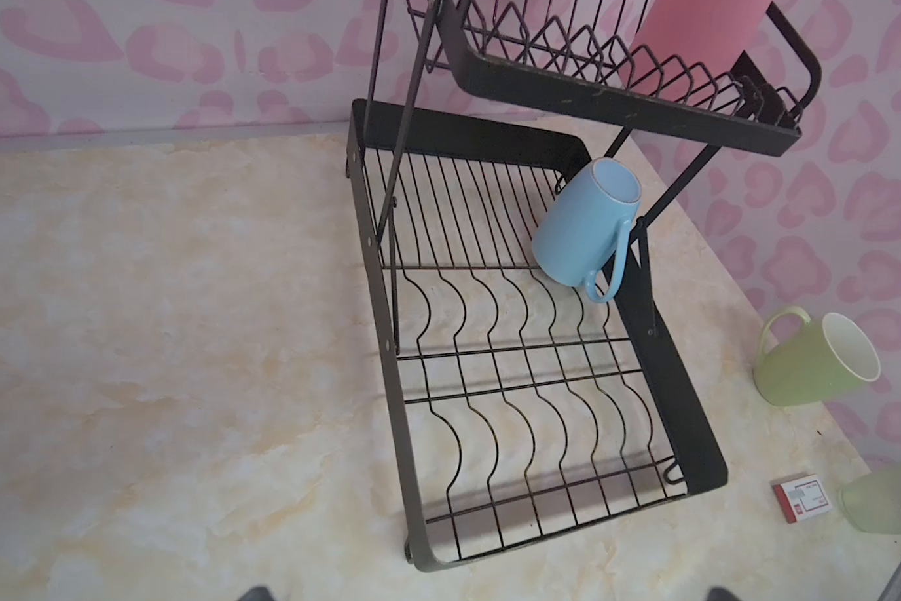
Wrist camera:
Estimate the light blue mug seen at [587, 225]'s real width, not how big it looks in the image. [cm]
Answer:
8.4 cm
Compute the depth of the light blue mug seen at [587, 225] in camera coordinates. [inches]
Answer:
16.7 in
